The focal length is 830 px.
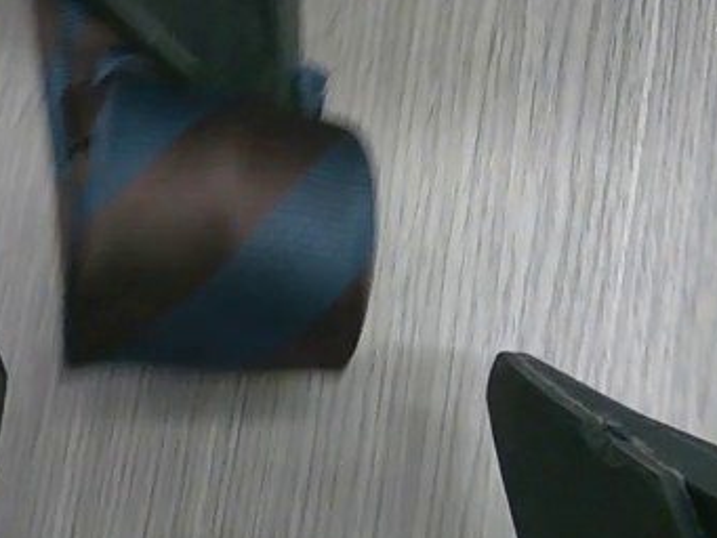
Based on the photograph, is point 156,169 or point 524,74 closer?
point 156,169

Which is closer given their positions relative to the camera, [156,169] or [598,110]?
[156,169]

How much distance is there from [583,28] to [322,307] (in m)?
0.10

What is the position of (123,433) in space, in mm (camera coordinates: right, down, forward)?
(-51, 36, 176)

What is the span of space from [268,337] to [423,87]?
7.9 centimetres

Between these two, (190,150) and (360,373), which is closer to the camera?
(190,150)

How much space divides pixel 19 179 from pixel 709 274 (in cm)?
15.6

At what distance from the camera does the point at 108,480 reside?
0.17 m

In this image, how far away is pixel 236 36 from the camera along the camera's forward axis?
0.16 m

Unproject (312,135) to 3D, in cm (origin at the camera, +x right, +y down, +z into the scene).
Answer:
(-0.8, -2.3, 14.4)

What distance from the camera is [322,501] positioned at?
0.18 metres

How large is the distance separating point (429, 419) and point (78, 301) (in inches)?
3.23

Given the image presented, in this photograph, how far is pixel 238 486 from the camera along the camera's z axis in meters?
0.18

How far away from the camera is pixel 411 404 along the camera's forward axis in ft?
0.59

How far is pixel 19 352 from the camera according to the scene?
0.18 meters

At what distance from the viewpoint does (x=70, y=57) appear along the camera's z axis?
0.18 metres

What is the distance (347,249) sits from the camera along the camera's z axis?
5.44 inches

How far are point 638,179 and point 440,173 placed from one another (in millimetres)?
44

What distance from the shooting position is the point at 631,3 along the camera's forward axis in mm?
197

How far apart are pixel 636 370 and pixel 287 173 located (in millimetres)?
94

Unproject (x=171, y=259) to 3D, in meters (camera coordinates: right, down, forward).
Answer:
(-0.031, -0.002, 0.133)
